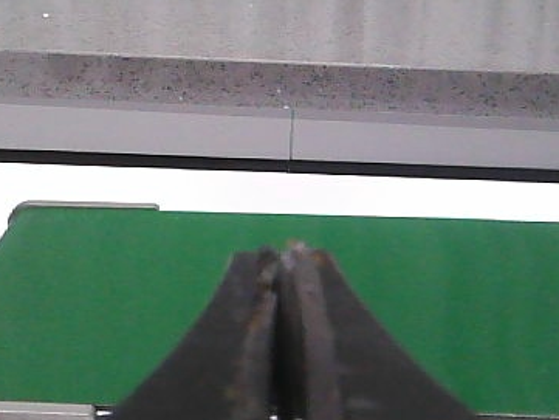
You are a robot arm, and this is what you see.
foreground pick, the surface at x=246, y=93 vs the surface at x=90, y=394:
The surface at x=90, y=394.
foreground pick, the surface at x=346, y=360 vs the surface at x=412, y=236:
The surface at x=346, y=360.
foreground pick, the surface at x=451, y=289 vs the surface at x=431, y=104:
The surface at x=451, y=289.
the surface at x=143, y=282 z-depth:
35.8 cm.
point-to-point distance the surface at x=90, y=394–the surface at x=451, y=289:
16.9 cm.
